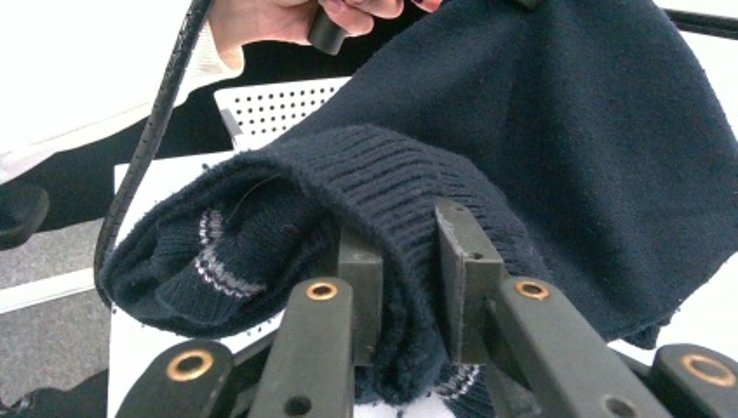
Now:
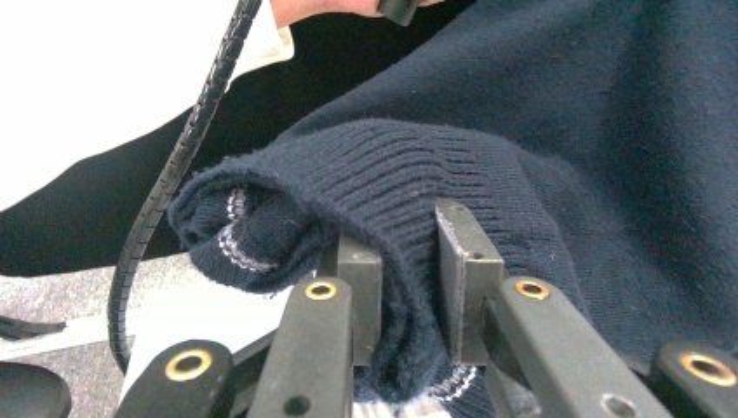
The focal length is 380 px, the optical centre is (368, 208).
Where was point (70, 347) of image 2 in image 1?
[0, 314]
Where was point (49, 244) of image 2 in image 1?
out of view
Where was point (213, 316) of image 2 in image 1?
[169, 173]
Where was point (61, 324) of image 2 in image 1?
out of view
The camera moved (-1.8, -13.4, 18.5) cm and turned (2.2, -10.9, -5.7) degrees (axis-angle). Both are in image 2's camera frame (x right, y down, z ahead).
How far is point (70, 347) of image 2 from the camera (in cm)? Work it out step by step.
Match in image 1: (0, 314)
Lens distortion: small
Corrected for the turn = (0, 314) rotated by (-2.2, 10.9, 5.7) degrees = (109, 284)
Shift in y = 284 − 347 = -63 px
Pixels from centre = 284 − 208 = 76 px
Depth = (focal length × move down − pixels from centre × move ahead) / shift = (380 × (-13.4) − 76 × 18.5) / (-63) = (-5092 − 1406) / (-63) = -6498 / (-63) = 103.1 cm
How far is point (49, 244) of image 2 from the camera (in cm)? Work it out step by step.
Match in image 1: out of view, so can't triangulate
Depth ≈ 98.5 cm
